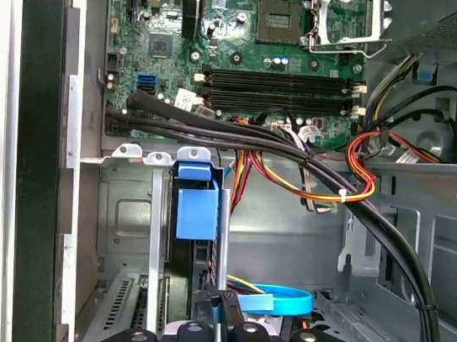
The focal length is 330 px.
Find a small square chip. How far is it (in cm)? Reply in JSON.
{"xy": [160, 42], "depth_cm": 30.8}
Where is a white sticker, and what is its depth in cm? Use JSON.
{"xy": [184, 98], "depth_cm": 24.2}
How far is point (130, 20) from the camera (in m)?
0.30
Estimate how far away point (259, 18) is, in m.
0.31
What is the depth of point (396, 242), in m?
0.22
